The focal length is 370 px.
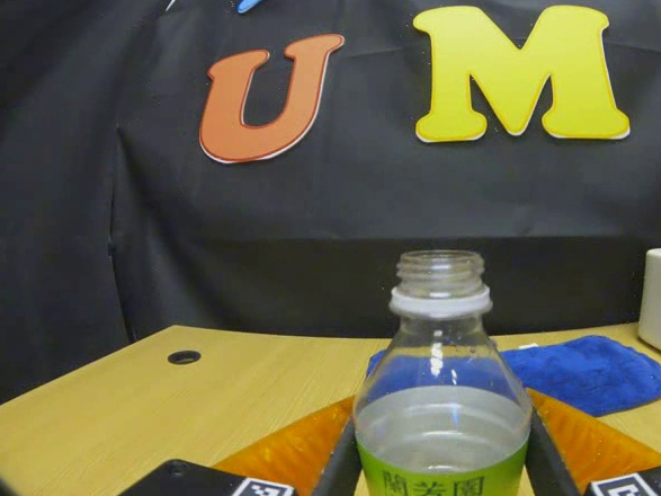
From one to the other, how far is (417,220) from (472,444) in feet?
1.38

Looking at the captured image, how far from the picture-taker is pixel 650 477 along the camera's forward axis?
42mm

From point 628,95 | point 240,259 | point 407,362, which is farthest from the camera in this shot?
point 240,259

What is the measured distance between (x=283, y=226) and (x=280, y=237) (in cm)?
2.0

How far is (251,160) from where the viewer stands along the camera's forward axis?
585 mm

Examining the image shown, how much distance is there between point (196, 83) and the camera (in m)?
0.65

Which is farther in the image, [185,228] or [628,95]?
[185,228]

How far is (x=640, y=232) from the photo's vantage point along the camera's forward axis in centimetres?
36.4

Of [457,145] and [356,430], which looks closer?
[356,430]

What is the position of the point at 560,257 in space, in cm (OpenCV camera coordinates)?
(31.1, 1.5, 41.5)

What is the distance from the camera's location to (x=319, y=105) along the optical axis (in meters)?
0.54

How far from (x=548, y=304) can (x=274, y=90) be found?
0.61 metres

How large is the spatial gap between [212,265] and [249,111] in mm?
315

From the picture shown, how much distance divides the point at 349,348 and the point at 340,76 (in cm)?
48.7

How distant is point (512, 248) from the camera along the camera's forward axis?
0.43 meters

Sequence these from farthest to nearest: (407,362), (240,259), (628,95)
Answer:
(240,259) > (628,95) > (407,362)

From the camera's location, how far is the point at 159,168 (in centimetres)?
66.0

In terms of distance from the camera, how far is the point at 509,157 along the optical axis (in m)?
0.43

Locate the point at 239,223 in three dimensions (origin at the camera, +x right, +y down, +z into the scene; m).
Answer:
(-0.157, -0.045, 0.594)

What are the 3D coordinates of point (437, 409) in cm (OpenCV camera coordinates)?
(2.8, 5.4, 9.0)

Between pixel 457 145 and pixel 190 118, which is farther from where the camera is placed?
pixel 190 118

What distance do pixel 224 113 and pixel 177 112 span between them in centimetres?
13.5

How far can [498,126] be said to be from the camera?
1.417ft
